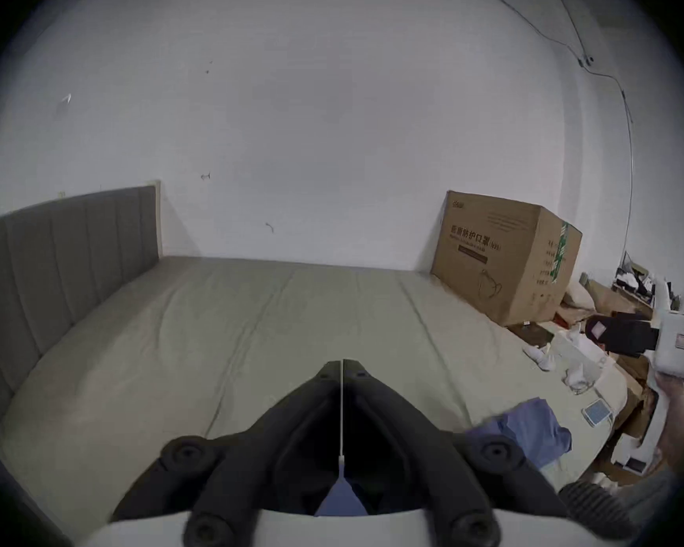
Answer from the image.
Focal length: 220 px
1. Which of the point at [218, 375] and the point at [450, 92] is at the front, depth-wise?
point at [218, 375]
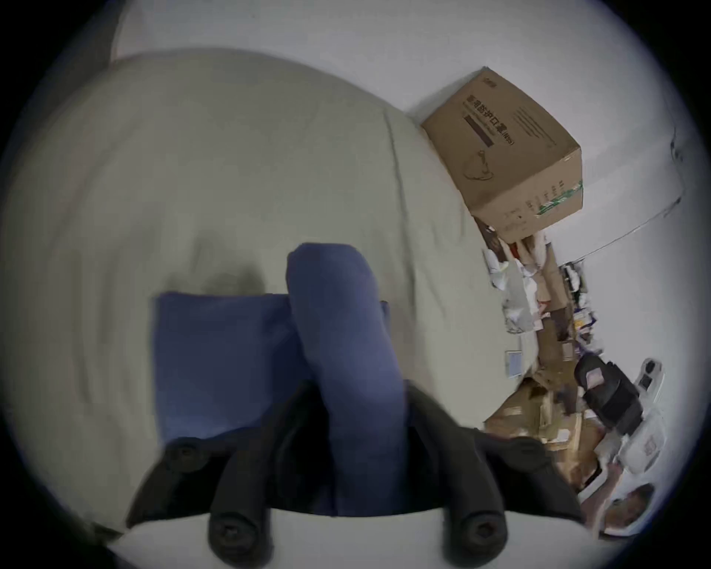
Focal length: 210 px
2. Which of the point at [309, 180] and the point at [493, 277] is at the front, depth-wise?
point at [309, 180]
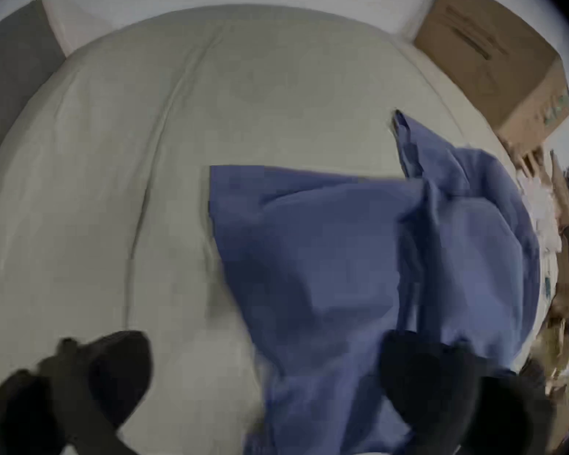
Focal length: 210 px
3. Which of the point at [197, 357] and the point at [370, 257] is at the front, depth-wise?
point at [197, 357]
